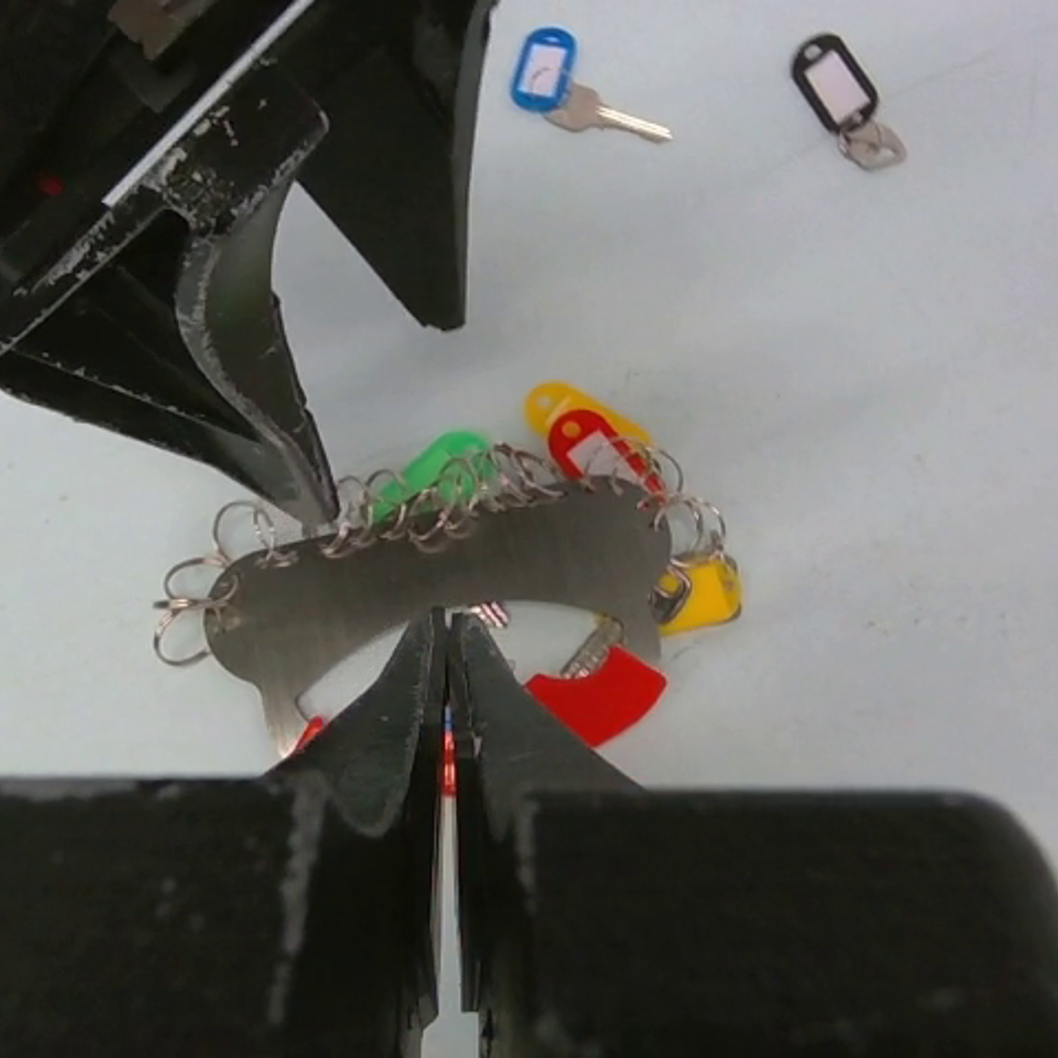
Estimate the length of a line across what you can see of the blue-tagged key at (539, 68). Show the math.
True span ≈ 2.2 cm
Edge pixels: (518, 64), (570, 74)
Apparent span = √((570 − 518)² + (74 − 64)²) = 53 px
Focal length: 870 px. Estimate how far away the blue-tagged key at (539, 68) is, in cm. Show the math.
Depth = focal length × true span ÷ apparent span = 870 × 2.2 ÷ 53 = 36.1 cm
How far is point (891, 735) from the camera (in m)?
0.268
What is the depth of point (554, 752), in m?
0.086
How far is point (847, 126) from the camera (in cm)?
35.2
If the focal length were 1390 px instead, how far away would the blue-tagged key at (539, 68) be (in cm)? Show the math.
Depth = focal length × true span ÷ apparent span = 1390 × 2.2 ÷ 53 = 57.7 cm
